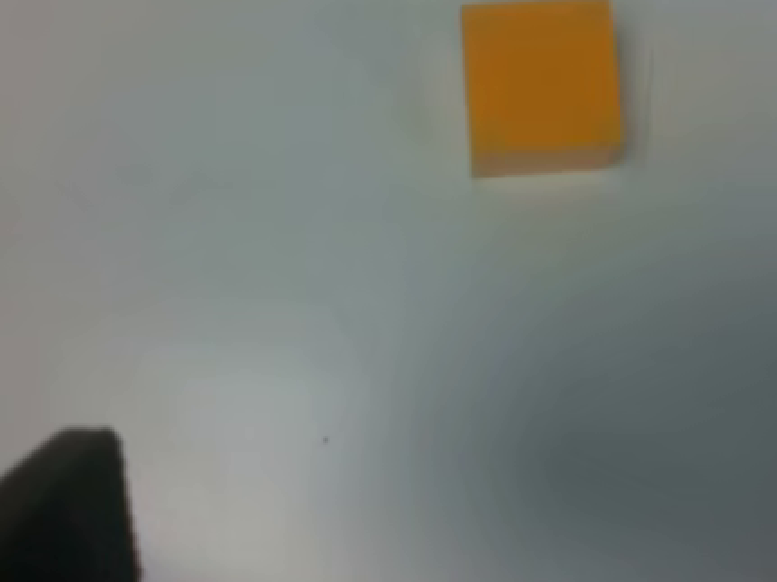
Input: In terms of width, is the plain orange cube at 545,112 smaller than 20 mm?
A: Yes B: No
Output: B: No
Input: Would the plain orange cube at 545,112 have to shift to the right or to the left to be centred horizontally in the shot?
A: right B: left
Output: B: left
